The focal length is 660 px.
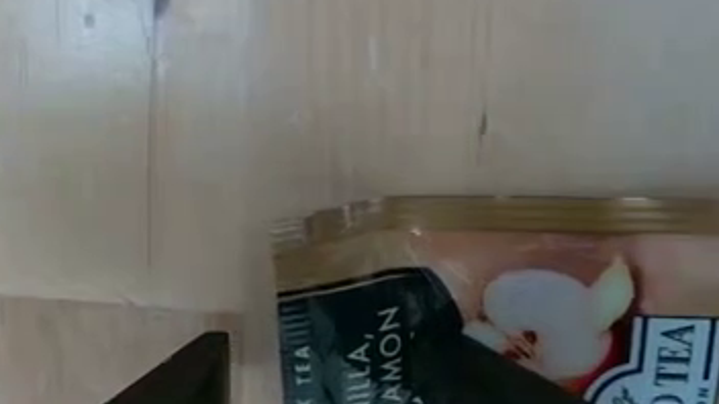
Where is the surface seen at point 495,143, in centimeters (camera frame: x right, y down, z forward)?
(1.5, -0.6, 7.8)

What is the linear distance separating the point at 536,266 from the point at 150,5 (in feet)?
0.179

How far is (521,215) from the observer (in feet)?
0.270

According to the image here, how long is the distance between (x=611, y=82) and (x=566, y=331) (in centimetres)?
3.1

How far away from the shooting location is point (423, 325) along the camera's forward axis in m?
0.086

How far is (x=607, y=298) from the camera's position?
0.085 m

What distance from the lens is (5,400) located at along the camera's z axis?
8.8 cm

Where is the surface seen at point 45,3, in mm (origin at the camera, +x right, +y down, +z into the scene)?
(-34, -22, 70)

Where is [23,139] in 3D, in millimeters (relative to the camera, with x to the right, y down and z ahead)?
(-40, -8, 75)

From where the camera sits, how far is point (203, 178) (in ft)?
0.253

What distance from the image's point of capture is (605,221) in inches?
3.21

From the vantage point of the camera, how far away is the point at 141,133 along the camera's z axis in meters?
0.075

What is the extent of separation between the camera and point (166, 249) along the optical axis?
80 mm

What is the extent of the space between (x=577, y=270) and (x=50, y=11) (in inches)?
2.69

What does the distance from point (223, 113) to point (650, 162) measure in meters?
0.048

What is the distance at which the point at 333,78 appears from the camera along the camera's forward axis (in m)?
0.074

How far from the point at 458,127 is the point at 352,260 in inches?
0.81
